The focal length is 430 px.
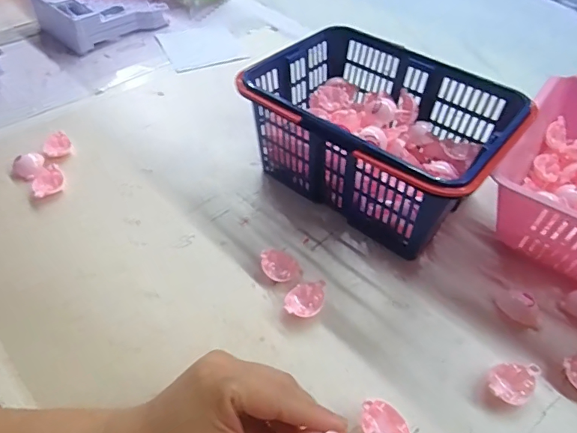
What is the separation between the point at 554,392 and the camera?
0.322 m

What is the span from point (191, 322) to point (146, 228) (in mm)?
116

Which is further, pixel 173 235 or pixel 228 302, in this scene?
pixel 173 235

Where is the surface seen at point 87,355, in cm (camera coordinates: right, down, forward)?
(-15.6, 10.8, 33.5)

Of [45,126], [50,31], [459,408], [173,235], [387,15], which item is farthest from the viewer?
[387,15]

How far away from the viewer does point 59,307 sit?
14.21 inches

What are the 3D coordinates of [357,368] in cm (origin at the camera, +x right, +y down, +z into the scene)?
(5.4, 11.8, 33.6)

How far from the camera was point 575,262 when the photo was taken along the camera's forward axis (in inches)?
14.13

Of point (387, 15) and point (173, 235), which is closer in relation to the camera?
point (173, 235)

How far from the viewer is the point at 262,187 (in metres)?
0.461

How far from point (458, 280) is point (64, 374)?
1.096ft

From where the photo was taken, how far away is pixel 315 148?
39.1 centimetres

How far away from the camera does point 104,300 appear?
366 millimetres

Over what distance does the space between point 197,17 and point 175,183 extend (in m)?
0.407

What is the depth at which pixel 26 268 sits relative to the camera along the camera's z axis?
1.255 ft

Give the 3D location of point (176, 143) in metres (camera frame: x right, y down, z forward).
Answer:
(-0.131, -0.086, 0.506)

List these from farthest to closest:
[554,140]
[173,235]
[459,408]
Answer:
[554,140] > [173,235] > [459,408]

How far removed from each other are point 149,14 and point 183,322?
540 mm

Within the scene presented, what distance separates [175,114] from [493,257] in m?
0.396

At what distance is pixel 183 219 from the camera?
0.429 meters

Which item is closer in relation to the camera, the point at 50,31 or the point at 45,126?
the point at 45,126

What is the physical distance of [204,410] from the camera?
0.743 ft

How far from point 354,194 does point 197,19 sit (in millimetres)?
510
